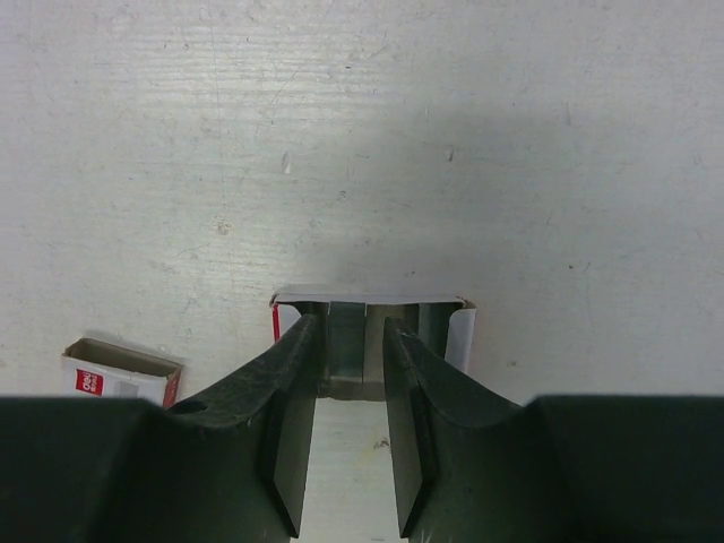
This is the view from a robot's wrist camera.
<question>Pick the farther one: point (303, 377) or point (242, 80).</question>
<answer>point (242, 80)</answer>
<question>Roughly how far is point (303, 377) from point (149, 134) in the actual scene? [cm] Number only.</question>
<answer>9.9</answer>
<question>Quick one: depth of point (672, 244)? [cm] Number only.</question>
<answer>15.2</answer>
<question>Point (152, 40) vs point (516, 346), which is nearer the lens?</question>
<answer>point (152, 40)</answer>
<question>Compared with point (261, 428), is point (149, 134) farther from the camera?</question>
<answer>yes</answer>
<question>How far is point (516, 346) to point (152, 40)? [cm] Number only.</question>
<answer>16.2</answer>
